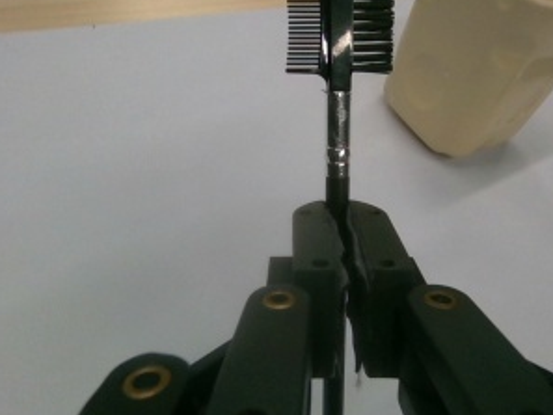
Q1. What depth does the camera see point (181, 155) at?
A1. Looks like 23.6 centimeters.

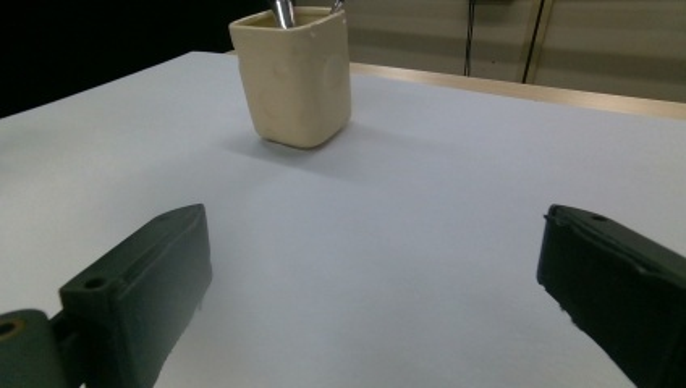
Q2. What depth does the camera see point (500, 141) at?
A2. Looks like 32.1 centimeters.

